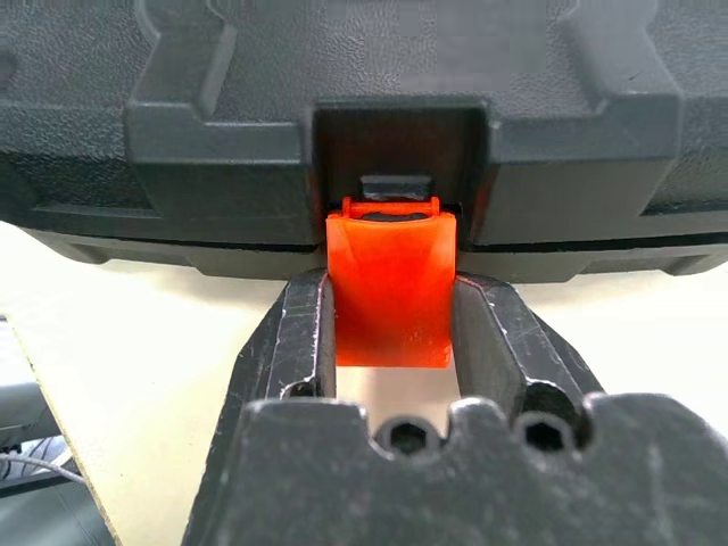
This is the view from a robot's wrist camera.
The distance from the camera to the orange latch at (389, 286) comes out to 9.7 cm.
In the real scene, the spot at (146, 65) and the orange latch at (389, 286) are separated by 6.8 cm, point to point.
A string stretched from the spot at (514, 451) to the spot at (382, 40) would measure 8.1 cm.
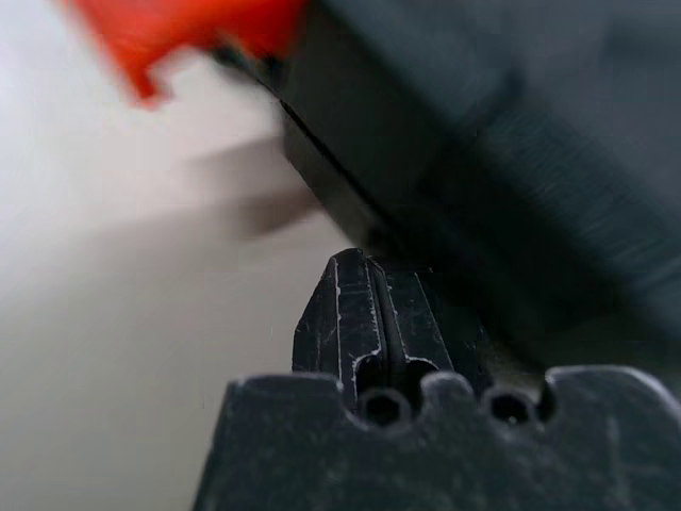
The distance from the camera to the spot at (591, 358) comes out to 6.6 cm.
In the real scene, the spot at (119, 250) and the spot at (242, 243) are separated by 2.8 cm, point to point.
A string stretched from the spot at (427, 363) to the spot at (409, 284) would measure 1.7 cm.
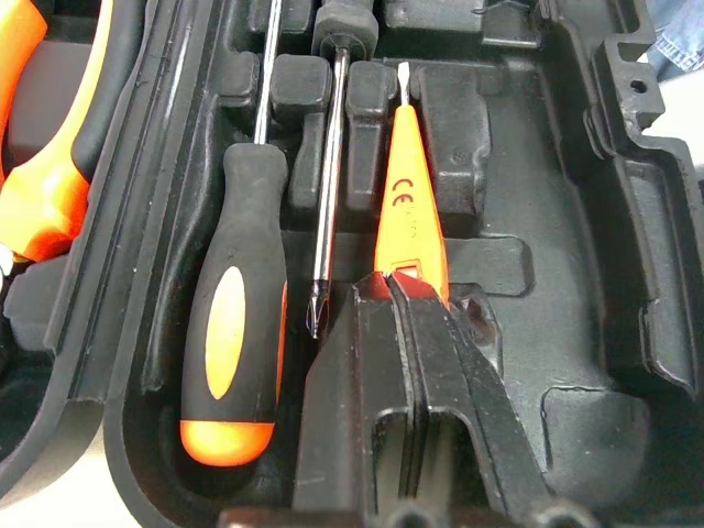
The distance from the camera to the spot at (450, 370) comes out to 6.3 cm.
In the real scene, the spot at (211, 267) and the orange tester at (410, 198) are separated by 5.3 cm, point to point.
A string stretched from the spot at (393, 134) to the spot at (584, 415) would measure 9.3 cm.
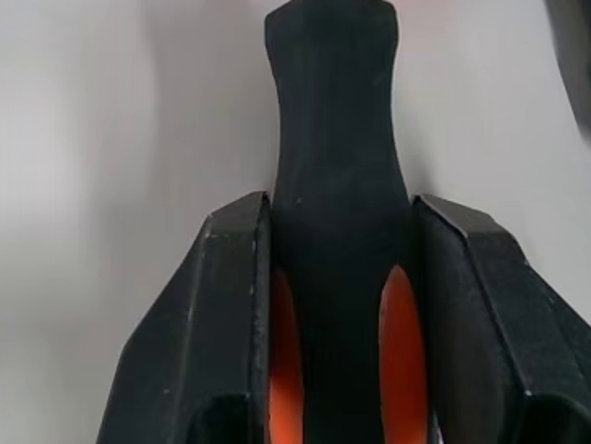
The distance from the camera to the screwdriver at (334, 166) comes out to 8.5 cm.
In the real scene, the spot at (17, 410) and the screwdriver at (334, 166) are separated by 5.9 cm, point to point.
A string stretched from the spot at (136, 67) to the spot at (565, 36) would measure 7.4 cm.
